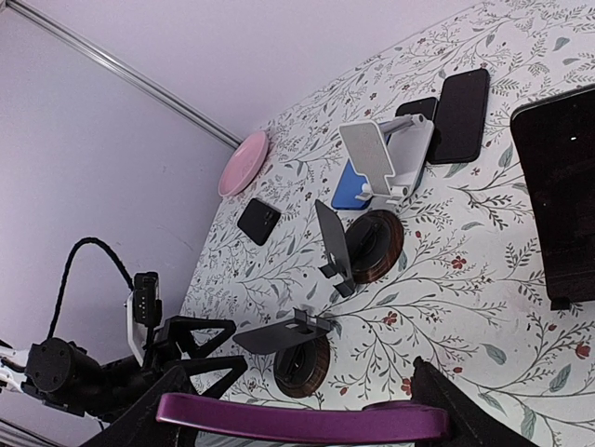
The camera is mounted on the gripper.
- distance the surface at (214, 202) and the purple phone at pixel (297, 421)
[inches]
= 35.8
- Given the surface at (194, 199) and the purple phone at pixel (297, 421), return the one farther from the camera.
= surface at (194, 199)
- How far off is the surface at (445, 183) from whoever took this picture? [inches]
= 12.8
